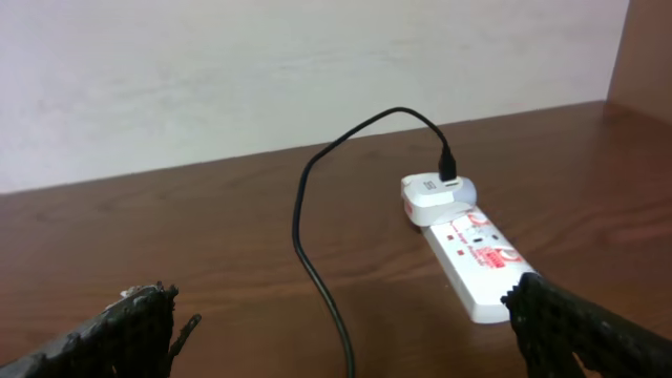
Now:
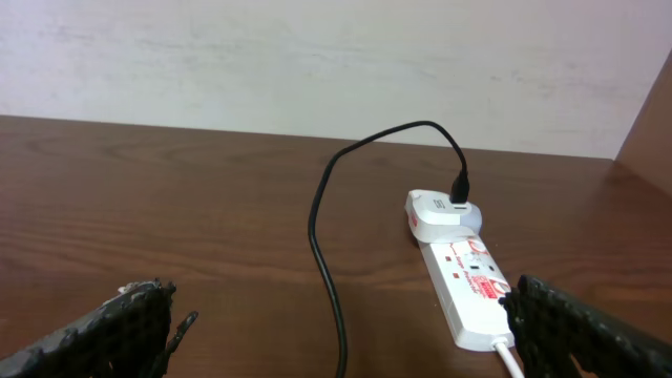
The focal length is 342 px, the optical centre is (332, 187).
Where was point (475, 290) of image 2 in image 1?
[481, 263]
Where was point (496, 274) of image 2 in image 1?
[500, 242]
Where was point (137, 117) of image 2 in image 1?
[128, 167]
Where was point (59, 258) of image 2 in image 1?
[75, 321]
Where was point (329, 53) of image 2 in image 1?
[295, 62]
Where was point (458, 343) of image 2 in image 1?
[474, 320]
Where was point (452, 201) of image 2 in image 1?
[442, 179]
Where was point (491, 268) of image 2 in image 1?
[495, 237]
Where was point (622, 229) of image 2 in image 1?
[625, 167]
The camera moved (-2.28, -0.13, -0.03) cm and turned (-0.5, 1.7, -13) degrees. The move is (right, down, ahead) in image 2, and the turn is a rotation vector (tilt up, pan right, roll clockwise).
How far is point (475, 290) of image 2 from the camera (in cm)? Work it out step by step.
In image 1: (481, 263)
Lens distortion: small
With the camera's turn undone = (481, 263) rotated by (0.5, -1.7, 13) degrees = (449, 289)
Disparity in x = 449 - 475 = -26 px
Pixels from centre = 449 - 332 = 117 px
Depth = (focal length · move right - pixels from centre · move ahead) / disparity = (342 · (-2.28) - 117 · (-0.03)) / (-26) = (-779.76 - (-3.51)) / (-26) = -776.25 / (-26) = 29.9 cm
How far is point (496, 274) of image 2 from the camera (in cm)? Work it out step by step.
In image 1: (500, 242)
Lens distortion: small
With the camera's turn undone = (500, 242) rotated by (0.5, -1.7, 13) degrees = (471, 273)
Disparity in x = 471 - 496 = -25 px
Pixels from centre = 471 - 332 = 139 px
Depth = (focal length · move right - pixels from centre · move ahead) / disparity = (342 · (-2.28) - 139 · (-0.03)) / (-25) = (-779.76 - (-4.17)) / (-25) = -775.59 / (-25) = 31.0 cm
